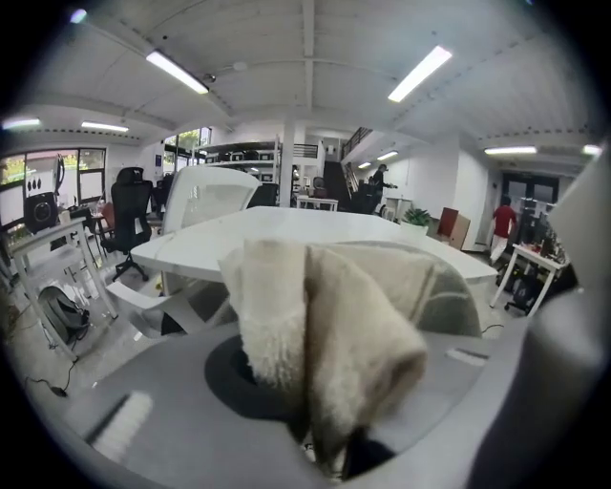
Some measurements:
Prompt: Pick the farther one: the spot at pixel x=284, y=186 or the spot at pixel x=217, y=239.
Response: The spot at pixel x=284, y=186.

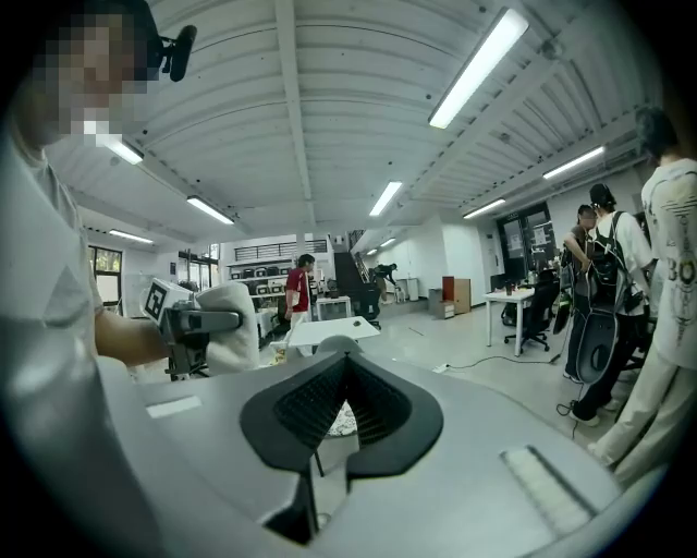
Prompt: Pick the farther one: the spot at pixel x=241, y=233 or the spot at pixel x=441, y=356.
Response: The spot at pixel x=241, y=233.

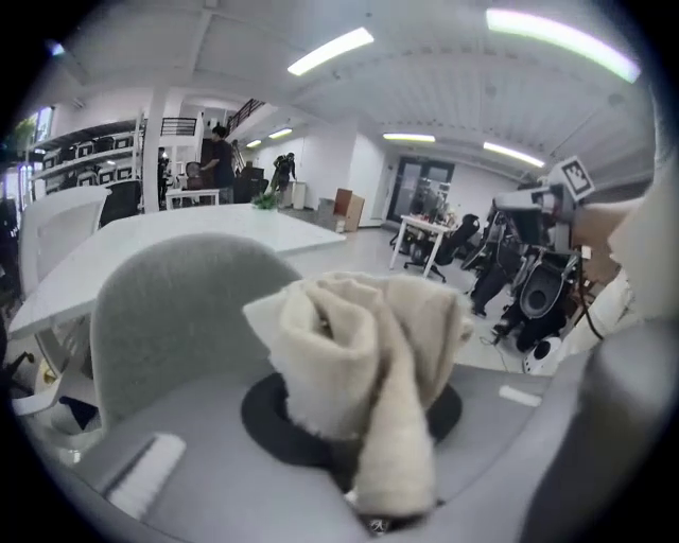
Prompt: Pick the farther one: the spot at pixel x=345, y=188 or the spot at pixel x=383, y=185.
Response: The spot at pixel x=383, y=185.

